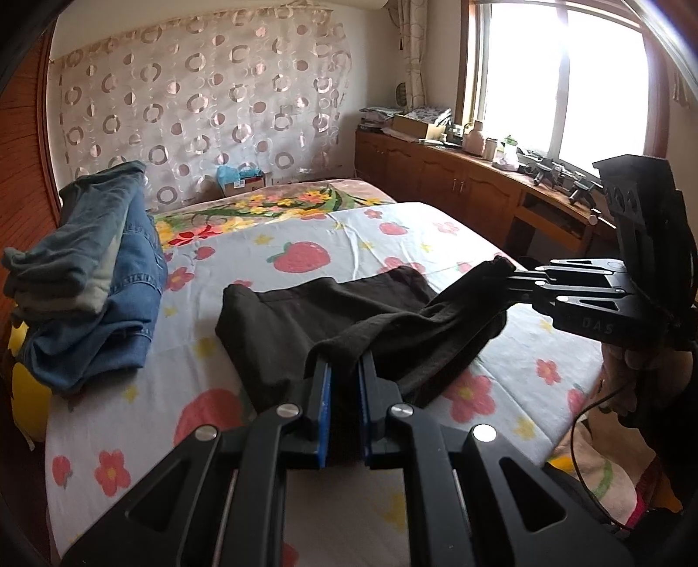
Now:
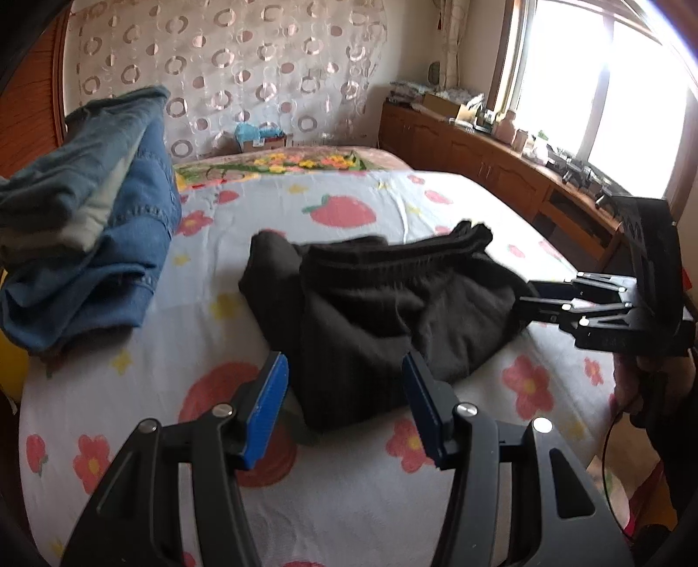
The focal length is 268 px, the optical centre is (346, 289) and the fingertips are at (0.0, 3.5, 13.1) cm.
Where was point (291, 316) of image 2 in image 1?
[251, 352]
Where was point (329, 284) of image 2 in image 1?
[284, 323]
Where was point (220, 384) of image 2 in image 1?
[205, 406]
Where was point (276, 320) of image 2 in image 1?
[242, 355]
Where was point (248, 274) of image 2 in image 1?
[221, 321]
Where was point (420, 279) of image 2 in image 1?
[364, 310]
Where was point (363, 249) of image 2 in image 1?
[311, 292]
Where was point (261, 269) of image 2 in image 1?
[231, 316]
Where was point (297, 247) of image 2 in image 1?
[259, 295]
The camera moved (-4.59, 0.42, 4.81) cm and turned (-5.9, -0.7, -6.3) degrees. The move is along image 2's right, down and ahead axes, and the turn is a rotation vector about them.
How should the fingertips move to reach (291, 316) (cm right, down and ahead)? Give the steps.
Match in image 1: (251, 352)
Lens distortion: too large to triangulate
Depth: about 16.5 cm
Right of the camera = (x - centre x) * depth / focal length = (291 - 346) * 16.5 / 268 = -3.4 cm
Down from the camera = (y - centre y) * depth / focal length = (316 - 289) * 16.5 / 268 = 1.7 cm
From the fingertips = (right, down, depth) - fingertips = (-3.4, 1.7, 16.5) - (0.0, 3.5, 13.1) = (-3.4, -1.8, 3.4) cm
Between the fingers? no
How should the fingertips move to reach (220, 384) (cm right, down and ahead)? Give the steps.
Match in image 1: (205, 406)
Lens distortion: too large to triangulate
Depth: about 14.6 cm
Right of the camera: about -7.8 cm
Down from the camera: about 5.9 cm
From the fingertips = (right, down, depth) - fingertips = (-7.8, 5.9, 14.6) - (0.0, 3.5, 13.1) = (-7.8, 2.4, 1.5) cm
Between the fingers? no
